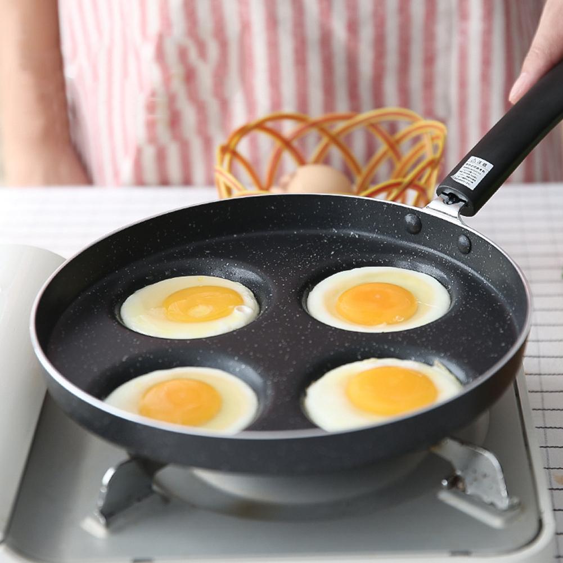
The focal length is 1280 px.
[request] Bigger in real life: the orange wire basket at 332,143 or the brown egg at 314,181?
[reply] the orange wire basket
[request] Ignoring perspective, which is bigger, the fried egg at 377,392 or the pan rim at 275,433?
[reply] the pan rim
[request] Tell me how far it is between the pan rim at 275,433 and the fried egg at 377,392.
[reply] 4.0 in
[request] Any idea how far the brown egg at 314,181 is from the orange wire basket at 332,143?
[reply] 2.9 in
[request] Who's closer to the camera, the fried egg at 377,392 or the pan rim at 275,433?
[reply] the pan rim
